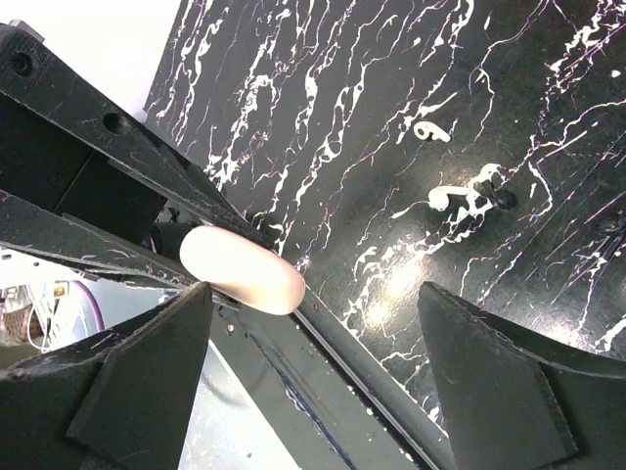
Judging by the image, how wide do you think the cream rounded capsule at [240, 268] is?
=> About 2.3 cm.
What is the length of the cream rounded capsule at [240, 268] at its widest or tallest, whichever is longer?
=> About 5.3 cm.
